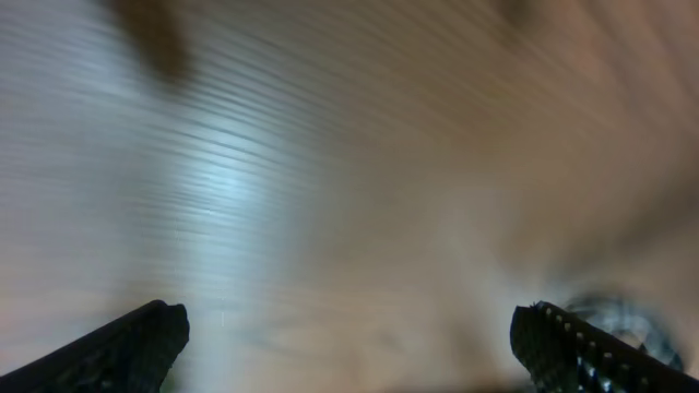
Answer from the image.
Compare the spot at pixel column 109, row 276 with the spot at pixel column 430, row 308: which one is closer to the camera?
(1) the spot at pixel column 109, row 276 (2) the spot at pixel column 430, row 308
1
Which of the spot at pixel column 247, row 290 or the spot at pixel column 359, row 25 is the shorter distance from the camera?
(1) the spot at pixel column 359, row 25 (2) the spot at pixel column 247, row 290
1
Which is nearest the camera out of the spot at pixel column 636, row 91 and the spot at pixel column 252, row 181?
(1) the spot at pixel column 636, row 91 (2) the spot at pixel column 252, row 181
2
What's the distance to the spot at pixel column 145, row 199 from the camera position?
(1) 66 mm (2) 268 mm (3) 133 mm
3
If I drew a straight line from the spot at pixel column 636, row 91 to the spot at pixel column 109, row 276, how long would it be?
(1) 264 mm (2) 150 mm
1
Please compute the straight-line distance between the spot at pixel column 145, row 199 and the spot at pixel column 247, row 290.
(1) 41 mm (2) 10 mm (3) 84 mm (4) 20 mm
3
